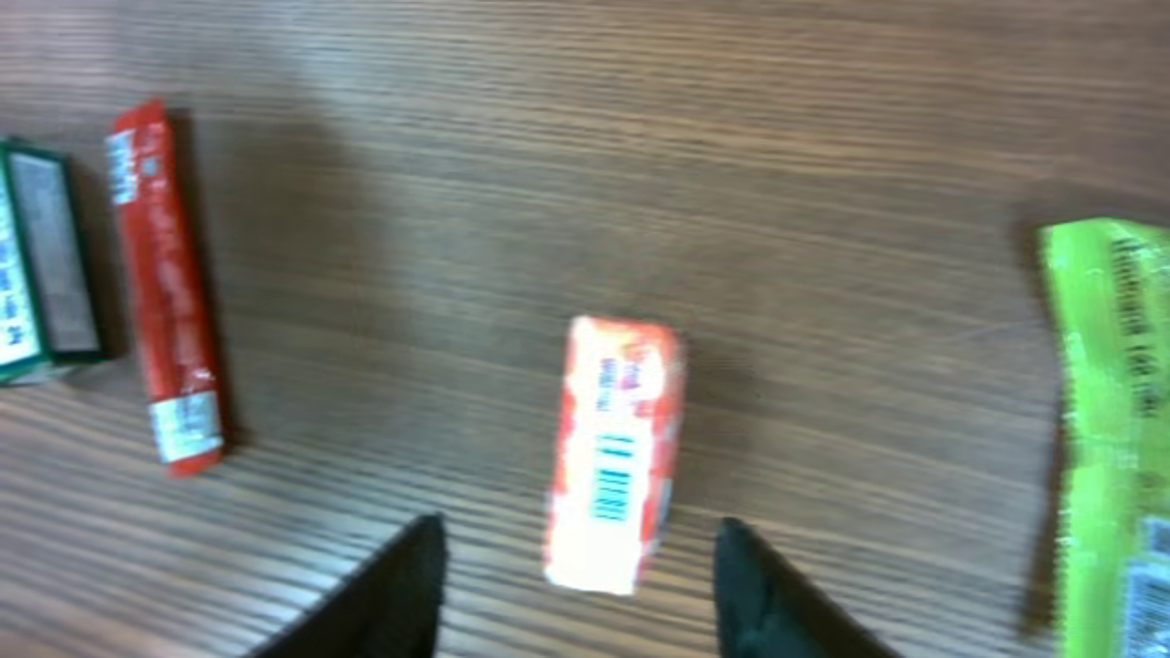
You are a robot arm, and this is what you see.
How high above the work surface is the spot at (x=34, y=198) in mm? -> 18 millimeters
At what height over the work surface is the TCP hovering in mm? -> 115 millimeters
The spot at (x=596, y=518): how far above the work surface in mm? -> 52 millimeters
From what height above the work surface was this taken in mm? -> 208 millimeters
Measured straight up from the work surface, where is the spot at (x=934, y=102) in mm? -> 0 millimeters
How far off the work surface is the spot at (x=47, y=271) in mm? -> 19 millimeters
